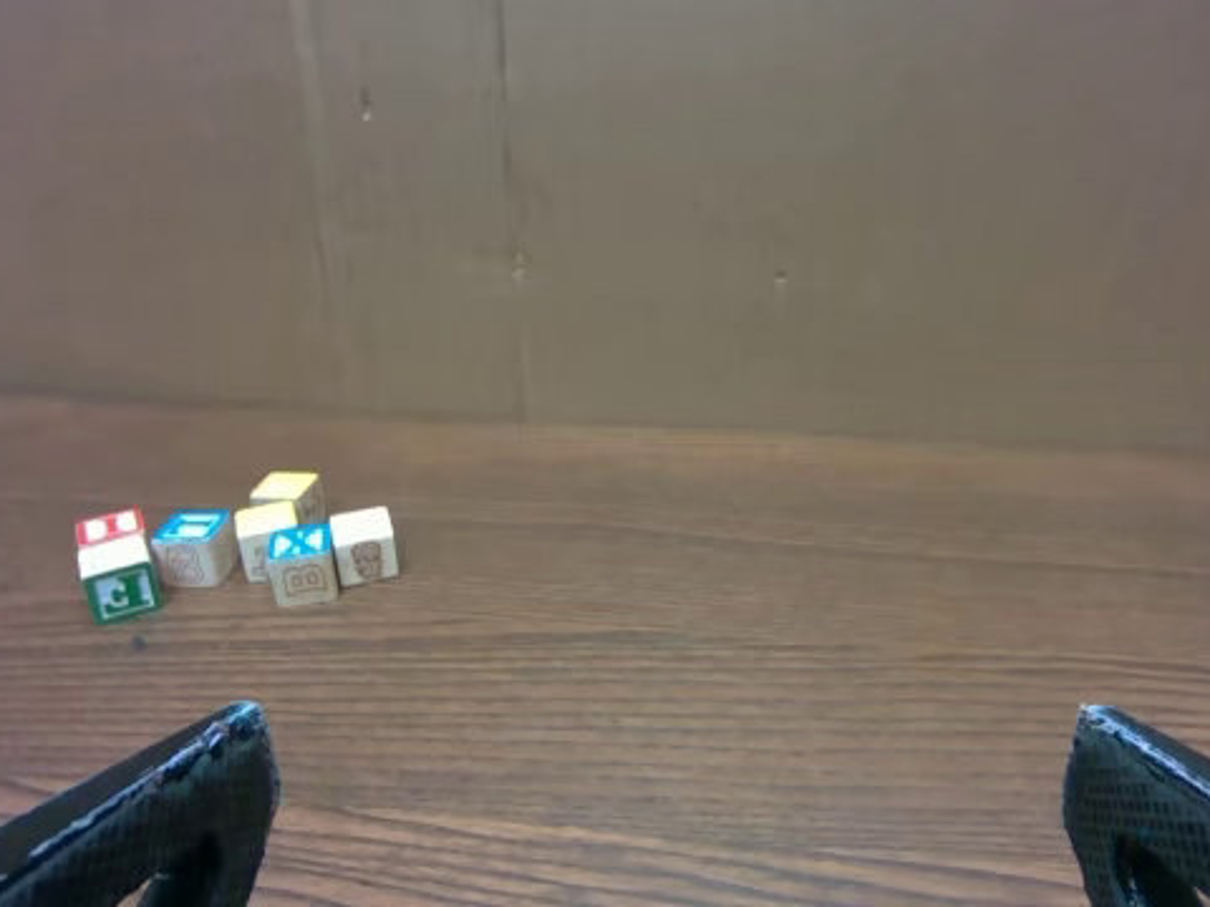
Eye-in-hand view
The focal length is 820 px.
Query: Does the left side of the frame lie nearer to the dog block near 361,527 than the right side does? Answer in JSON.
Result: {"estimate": "yes"}
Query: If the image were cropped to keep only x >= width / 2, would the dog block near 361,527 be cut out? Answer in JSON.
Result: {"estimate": "yes"}
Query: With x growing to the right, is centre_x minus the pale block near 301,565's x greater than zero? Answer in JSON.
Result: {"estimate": "yes"}
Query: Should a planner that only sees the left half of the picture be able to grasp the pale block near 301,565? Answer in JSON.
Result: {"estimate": "yes"}
